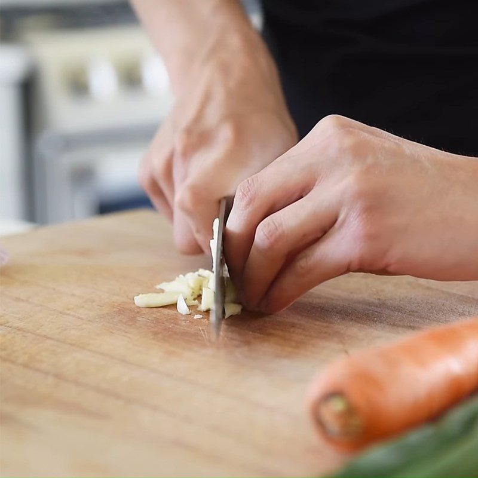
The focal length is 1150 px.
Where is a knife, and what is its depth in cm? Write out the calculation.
Location: (220, 271)
Edge pixels: (215, 339), (224, 197)
Apparent span = √((224 - 215)² + (339 - 197)²) = 142 px
Actual span ≈ 9.0 cm
Depth = focal length · actual span / apparent span = 1150 · 9.0 / 142 = 72.9 cm
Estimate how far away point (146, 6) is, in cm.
104.4
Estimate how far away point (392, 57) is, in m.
1.03
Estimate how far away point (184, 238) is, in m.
0.89
